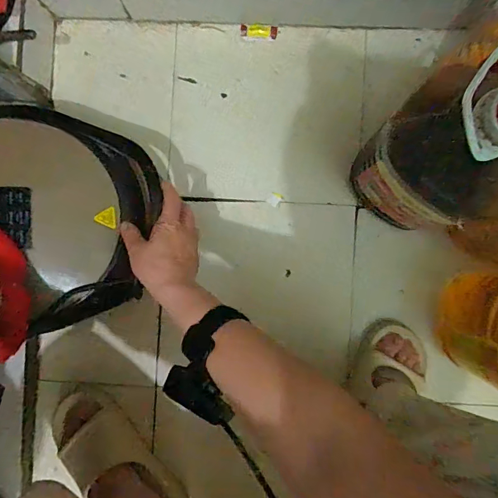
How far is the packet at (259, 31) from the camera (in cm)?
66.2
